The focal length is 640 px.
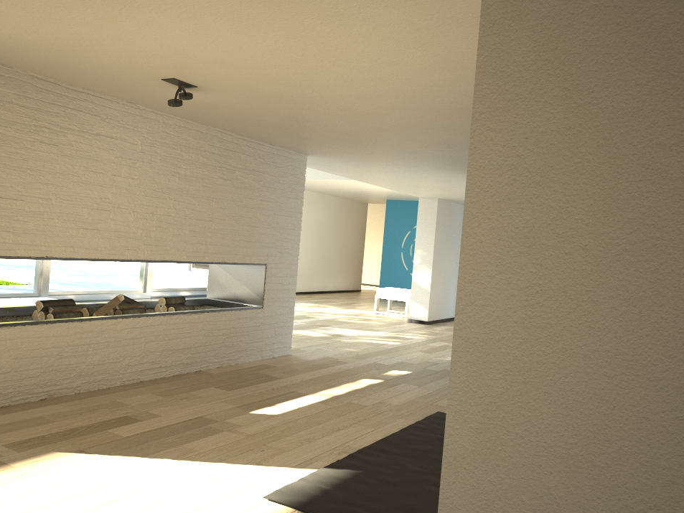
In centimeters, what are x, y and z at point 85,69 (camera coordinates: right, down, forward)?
(-141, -103, 348)

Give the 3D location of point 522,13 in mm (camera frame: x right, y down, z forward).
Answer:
(443, -596, 1558)

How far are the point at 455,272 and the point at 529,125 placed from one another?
30.4ft

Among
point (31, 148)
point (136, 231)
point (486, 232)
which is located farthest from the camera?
point (136, 231)

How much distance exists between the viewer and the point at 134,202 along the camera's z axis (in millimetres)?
4407

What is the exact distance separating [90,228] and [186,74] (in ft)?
4.36

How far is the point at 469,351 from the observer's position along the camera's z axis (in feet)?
5.26

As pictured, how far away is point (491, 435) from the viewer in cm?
157

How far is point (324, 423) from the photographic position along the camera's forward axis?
3.93 meters

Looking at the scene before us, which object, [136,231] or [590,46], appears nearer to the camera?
[590,46]

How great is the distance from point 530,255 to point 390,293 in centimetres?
918

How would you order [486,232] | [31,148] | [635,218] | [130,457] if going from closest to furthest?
[635,218], [486,232], [130,457], [31,148]

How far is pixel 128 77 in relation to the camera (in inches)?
142

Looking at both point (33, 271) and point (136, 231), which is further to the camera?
point (33, 271)

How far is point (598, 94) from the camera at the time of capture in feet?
4.81

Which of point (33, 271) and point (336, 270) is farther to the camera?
point (336, 270)

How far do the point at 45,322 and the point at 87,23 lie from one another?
6.55 ft

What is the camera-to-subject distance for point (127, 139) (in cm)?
431

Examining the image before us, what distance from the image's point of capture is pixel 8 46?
3.14 m

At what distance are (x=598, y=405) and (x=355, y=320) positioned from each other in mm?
8175

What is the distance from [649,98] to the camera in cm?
141

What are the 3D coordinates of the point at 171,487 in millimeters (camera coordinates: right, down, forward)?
(-735, 999, 2754)

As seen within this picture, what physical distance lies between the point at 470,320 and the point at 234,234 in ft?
13.0
